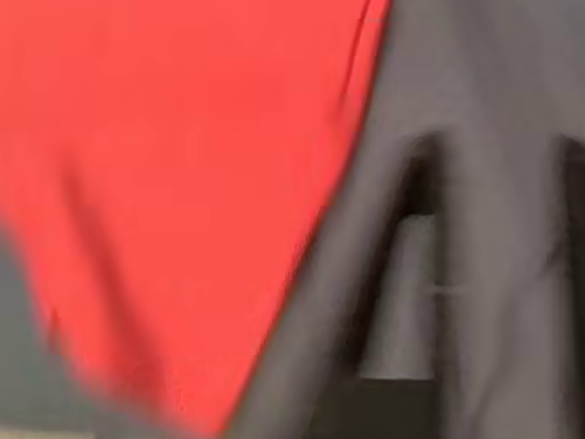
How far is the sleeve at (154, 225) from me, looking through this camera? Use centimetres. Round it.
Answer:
36
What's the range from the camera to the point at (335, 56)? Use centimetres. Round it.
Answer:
32
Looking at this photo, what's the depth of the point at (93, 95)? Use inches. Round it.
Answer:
15
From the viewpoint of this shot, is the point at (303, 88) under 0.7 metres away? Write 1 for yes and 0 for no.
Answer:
1
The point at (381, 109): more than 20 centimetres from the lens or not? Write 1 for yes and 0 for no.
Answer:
1
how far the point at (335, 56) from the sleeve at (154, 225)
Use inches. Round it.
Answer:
5
